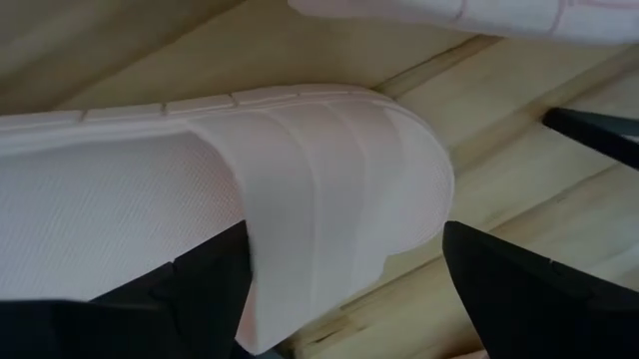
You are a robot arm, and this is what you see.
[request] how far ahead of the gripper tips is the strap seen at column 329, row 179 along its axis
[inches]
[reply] 0.4
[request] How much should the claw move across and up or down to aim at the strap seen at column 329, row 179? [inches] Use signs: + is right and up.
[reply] -0.3, 0.7
